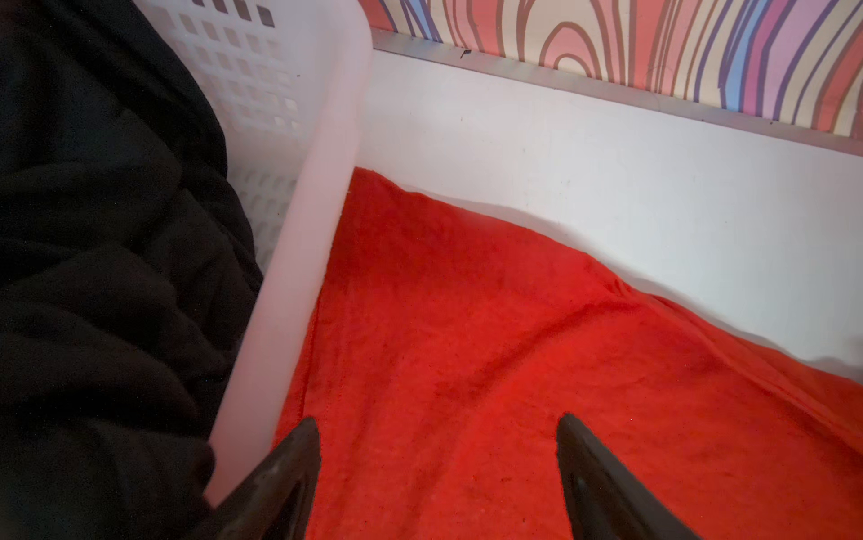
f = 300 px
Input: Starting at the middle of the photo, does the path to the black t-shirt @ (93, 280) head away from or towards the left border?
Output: towards
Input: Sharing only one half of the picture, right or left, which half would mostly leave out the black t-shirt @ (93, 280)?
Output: right
